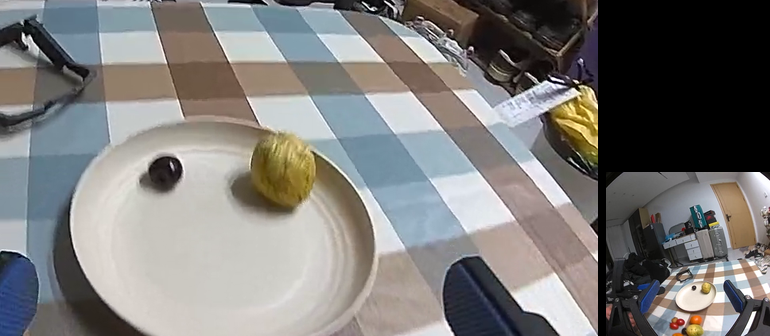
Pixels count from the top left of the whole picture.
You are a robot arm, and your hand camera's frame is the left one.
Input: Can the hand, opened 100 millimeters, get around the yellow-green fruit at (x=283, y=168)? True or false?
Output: True
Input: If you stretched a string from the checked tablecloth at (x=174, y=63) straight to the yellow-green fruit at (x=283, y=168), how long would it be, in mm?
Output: 206 millimeters
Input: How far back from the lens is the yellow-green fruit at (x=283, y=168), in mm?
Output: 333 millimeters
